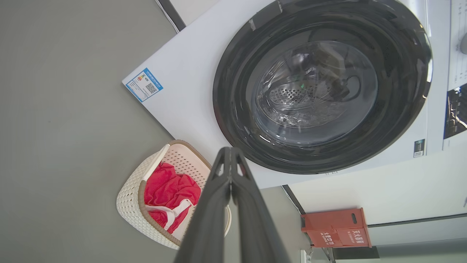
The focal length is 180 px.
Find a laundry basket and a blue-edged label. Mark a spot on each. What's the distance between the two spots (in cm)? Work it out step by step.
Laundry basket: at (179, 154), depth ≈ 53.9 cm
Blue-edged label: at (143, 86), depth ≈ 52.9 cm
Gap in the image plane ≈ 23.1 cm
Depth gap = 53.9 − 52.9 = 1.0 cm
Distance = √(gap in the image plane² + depth gap²) = √(23.1² + 1.0²) = 23.1 cm
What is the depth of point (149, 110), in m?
0.59
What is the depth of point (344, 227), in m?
1.41
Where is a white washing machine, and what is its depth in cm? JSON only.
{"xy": [304, 81], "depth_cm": 44.6}
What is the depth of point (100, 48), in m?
0.54
